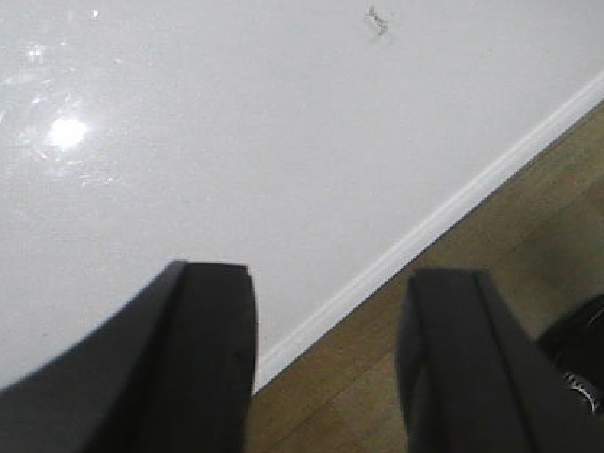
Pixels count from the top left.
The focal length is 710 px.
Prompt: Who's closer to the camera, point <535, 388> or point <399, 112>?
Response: point <535, 388>

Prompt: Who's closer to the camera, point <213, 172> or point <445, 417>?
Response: point <445, 417>

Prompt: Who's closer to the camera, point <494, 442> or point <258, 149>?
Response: point <494, 442>

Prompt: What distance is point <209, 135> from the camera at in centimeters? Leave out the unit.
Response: 34.6

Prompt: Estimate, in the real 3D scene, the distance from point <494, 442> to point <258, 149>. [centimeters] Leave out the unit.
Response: 27.2

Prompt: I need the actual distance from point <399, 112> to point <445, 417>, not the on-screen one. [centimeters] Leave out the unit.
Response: 26.7

